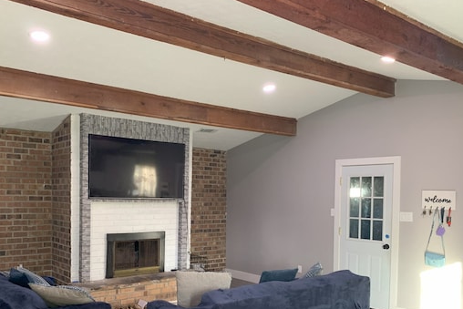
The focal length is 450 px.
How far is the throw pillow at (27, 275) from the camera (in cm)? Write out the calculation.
Endpoints: (13, 267), (48, 286)
Actual size ≈ 35.4 cm
Size in pixels = sqrt((48 - 13)^2 + (286 - 267)^2) = 40 px
Depth = focal length * actual size / size in pixels = 450 * 35.4 / 40 = 398.2 cm
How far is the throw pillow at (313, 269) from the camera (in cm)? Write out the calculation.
Endpoints: (303, 277), (321, 264)
Actual size ≈ 20.8 cm
Size in pixels = sqrt((321 - 303)^2 + (277 - 264)^2) = 22 px
Depth = focal length * actual size / size in pixels = 450 * 20.8 / 22 = 425.5 cm
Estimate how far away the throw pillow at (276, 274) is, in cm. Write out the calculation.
Endpoints: (260, 277), (297, 274)
Actual size ≈ 33.8 cm
Size in pixels = sqrt((297 - 260)^2 + (277 - 274)^2) = 37 px
Depth = focal length * actual size / size in pixels = 450 * 33.8 / 37 = 411.1 cm
